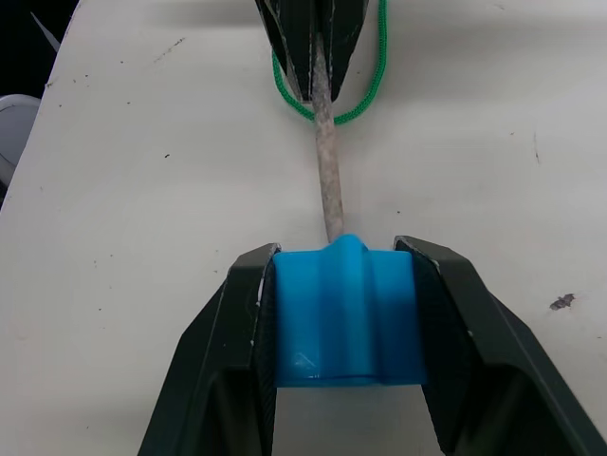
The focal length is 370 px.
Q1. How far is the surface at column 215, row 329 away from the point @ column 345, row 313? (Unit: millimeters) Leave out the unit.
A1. 25

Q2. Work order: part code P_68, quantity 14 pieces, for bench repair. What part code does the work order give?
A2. P_68

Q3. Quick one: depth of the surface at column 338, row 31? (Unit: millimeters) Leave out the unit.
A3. 86

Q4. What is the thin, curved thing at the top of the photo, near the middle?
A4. A green cord

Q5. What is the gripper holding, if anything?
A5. The gripper is holding a smooth blue object with a raised ridge between its two black fingers.

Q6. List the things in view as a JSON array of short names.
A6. ["blue object", "black gripper fingers", "green cord", "thin greyish-brown rod", "black pointed object", "white surface"]

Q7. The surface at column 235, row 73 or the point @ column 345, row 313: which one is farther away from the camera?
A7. surface at column 235, row 73

